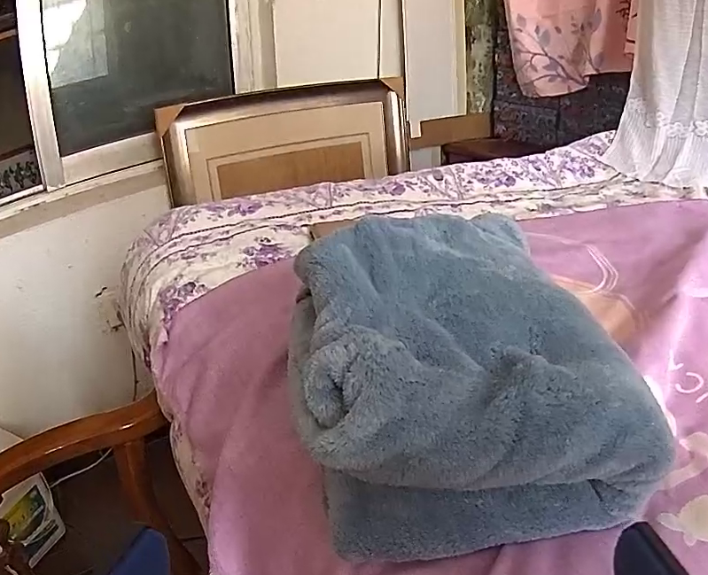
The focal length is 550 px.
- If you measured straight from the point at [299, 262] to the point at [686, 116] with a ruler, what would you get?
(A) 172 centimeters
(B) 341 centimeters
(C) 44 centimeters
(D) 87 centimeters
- D
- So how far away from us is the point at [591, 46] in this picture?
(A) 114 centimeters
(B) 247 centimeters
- A
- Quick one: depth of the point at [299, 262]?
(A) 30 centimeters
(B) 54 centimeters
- A
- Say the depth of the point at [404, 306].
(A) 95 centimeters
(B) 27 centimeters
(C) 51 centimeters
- B
